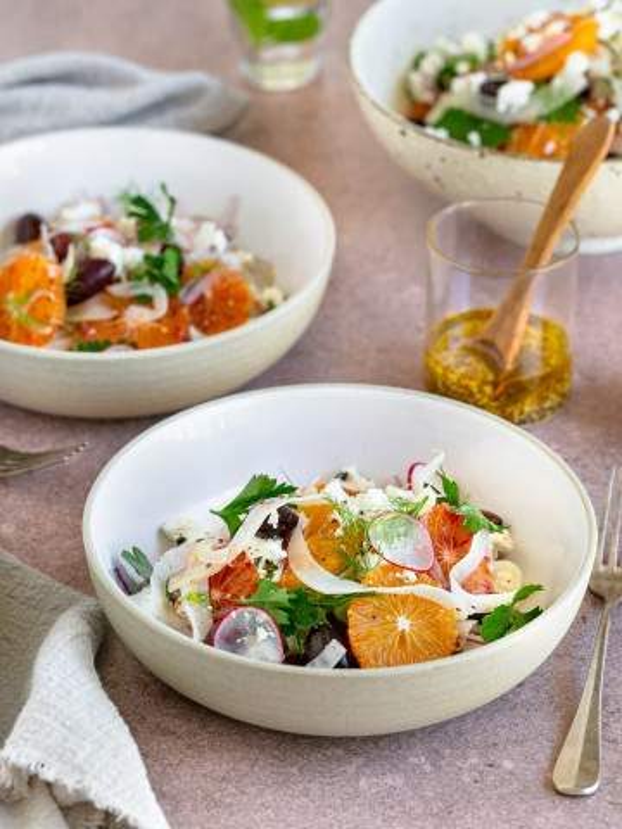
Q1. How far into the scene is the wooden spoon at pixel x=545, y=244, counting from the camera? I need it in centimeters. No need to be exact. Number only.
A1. 112

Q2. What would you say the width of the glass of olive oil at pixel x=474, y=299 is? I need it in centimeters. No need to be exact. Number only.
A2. 7

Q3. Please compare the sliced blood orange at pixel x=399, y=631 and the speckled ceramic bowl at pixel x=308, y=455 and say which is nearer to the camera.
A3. sliced blood orange

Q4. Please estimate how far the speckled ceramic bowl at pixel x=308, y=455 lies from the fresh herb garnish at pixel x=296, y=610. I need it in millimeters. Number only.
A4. 146

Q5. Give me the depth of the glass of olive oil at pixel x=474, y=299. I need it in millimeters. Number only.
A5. 1139

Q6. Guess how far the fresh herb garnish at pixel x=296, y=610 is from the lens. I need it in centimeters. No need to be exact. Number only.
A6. 94

